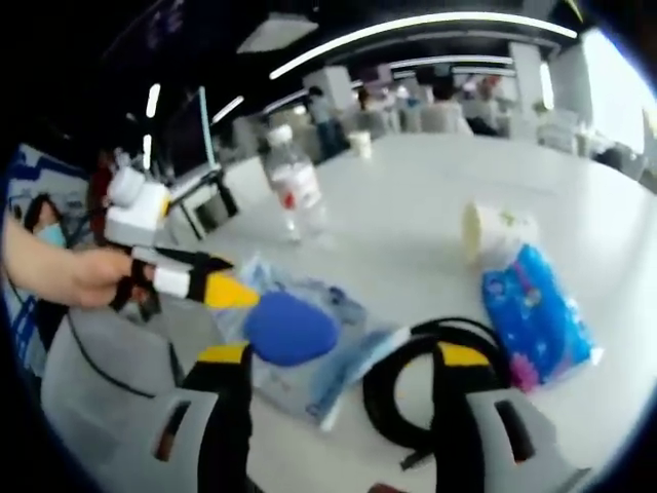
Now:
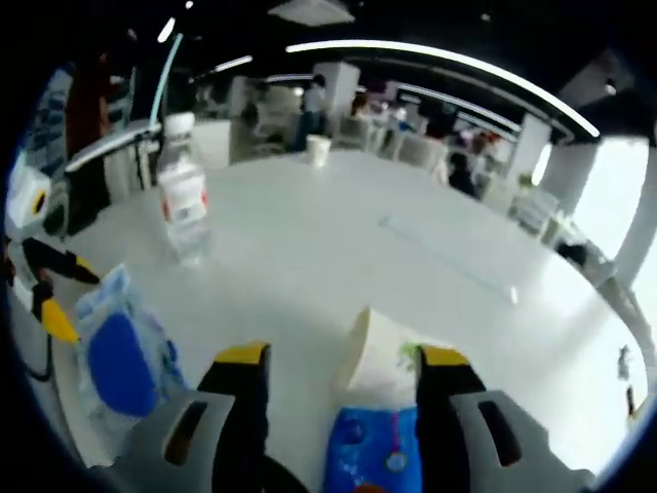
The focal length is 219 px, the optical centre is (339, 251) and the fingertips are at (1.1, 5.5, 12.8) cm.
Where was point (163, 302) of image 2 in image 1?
[311, 268]
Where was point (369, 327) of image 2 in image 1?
[478, 212]
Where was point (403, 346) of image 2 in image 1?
[500, 215]
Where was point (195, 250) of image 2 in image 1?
[317, 228]
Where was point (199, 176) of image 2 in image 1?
[310, 167]
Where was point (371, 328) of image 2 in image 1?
[479, 212]
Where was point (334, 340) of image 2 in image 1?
[454, 250]
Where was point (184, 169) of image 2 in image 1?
[298, 163]
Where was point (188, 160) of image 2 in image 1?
[299, 157]
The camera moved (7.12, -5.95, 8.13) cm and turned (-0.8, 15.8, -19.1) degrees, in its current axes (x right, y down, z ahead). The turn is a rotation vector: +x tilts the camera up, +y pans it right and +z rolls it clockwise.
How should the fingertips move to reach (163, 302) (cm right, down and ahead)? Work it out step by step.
Match in image 1: (311, 268)
Lens distortion: too large to triangulate
Depth: about 17.5 cm
Right of the camera: about -18.9 cm
Down from the camera: about 5.5 cm
Offset = (right, down, depth) - fingertips = (-18.9, 5.5, 17.5) - (1.1, 5.5, 12.8) = (-20.0, 0.0, 4.7) cm
Would closing now pinch that exact spot? no
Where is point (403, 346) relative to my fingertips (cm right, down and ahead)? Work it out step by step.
Match in image 1: (500, 215)
Lens distortion: significant, but it mostly cancels in the depth
Corrected for the turn = (500, 215) rotated by (0.8, -15.8, 19.1) degrees = (425, 255)
Parallax in y = 255 - 346 = -91 px
Pixels from centre = 255 - 251 = 4 px
Depth = (focal length * move down - pixels from centre * move ahead) / parallax = (219 * (-5.95) - 4 * 8.13) / (-91) = (-1303.05 - 32.52) / (-91) = -1335.57 / (-91) = 14.7 cm
Right of the camera: about 4.8 cm
Down from the camera: about 7.0 cm
Offset = (right, down, depth) - fingertips = (4.8, 7.0, 14.7) - (1.1, 5.5, 12.8) = (3.7, 1.5, 1.9) cm
Would closing now pinch that exact spot? no
